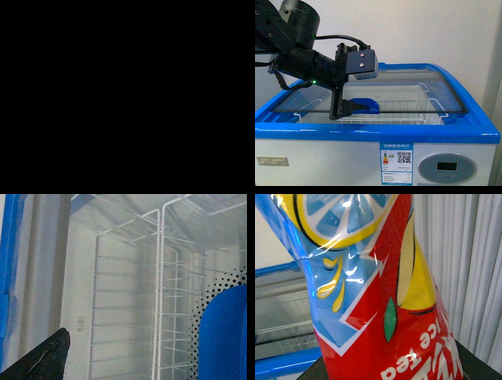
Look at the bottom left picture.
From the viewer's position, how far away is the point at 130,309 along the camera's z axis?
1.968 ft

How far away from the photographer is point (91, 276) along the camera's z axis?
0.562 m

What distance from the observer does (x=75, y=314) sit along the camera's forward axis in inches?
21.05

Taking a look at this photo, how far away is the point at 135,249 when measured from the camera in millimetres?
613

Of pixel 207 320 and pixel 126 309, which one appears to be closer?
pixel 207 320

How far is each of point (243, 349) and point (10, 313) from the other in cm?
42.2

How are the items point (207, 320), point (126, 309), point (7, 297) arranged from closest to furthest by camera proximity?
point (207, 320) < point (7, 297) < point (126, 309)

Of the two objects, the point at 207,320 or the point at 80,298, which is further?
the point at 80,298

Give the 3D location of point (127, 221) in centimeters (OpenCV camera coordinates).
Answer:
(0.8, -12.8, 48.2)

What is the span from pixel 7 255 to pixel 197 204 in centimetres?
35.8

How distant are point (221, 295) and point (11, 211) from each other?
0.486m

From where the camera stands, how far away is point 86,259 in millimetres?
555

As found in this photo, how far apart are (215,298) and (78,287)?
1.476 ft

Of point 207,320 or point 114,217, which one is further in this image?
point 114,217

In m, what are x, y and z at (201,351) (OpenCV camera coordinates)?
(0.038, 0.032, 0.117)

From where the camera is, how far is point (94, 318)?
1.832ft

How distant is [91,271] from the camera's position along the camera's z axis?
1.846 feet

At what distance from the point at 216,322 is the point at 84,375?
0.471 metres

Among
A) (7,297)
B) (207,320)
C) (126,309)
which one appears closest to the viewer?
(207,320)

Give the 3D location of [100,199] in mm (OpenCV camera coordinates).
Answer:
(-37, -146, 411)

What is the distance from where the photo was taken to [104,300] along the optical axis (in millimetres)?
576

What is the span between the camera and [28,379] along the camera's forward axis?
0.074 meters

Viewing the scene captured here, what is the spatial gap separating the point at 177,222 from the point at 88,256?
22.6 cm
